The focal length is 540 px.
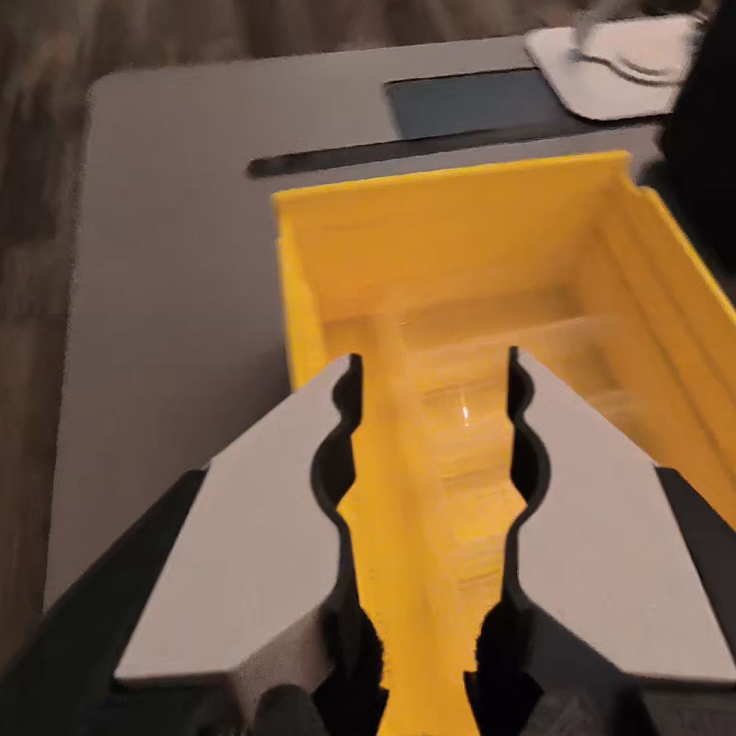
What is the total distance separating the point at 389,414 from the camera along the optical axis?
348 mm

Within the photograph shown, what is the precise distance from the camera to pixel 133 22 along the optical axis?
7.140 feet

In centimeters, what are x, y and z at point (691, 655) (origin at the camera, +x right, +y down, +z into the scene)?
(3.9, 3.4, 5.8)

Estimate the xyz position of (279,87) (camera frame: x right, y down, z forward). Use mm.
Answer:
(-76, -266, 563)

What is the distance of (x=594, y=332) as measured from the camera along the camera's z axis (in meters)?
0.366

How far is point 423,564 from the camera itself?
29.2cm

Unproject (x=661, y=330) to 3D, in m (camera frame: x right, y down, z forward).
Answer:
(0.173, -0.021, 0.297)

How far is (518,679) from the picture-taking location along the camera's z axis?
0.784 ft

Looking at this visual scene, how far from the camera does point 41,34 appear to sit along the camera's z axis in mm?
2155

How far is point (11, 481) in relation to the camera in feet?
3.814

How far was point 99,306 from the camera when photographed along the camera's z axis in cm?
41.8

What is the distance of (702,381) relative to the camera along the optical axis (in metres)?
0.268
